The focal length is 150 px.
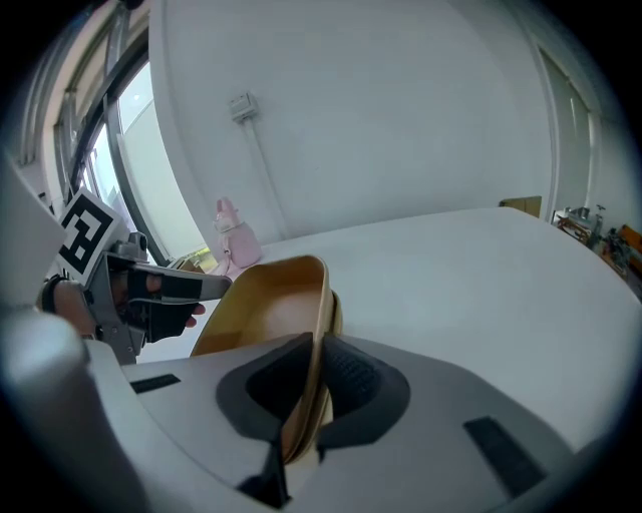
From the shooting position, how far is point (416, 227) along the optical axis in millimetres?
367

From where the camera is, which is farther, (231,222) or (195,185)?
(195,185)

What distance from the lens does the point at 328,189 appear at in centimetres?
50.5

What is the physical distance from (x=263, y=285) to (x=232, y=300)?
0.038 metres

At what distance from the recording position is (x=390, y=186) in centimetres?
48.5

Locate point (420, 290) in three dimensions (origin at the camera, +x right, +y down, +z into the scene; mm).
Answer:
(158, 49, 204)

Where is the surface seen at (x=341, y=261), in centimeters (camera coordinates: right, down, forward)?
(5.2, 0.6, 33.1)

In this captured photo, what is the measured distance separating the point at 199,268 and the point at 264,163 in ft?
1.766

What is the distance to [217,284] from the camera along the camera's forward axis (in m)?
0.144

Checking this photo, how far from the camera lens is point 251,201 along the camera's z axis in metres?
0.529

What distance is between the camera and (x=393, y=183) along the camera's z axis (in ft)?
1.572

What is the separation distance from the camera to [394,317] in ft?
0.599

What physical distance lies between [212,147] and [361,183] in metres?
0.569

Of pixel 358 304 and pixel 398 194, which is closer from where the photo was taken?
pixel 358 304

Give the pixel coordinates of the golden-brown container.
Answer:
(268, 306)

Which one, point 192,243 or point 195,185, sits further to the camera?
point 192,243

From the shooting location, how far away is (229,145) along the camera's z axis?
0.423m
